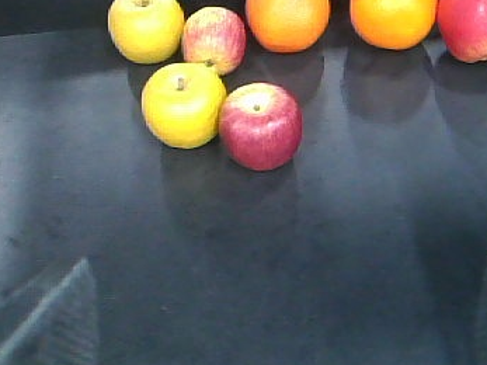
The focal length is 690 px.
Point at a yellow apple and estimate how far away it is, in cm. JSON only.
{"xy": [145, 17], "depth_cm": 70.4}
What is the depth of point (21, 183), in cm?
64.4
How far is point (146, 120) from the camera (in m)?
0.644
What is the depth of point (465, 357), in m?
0.513
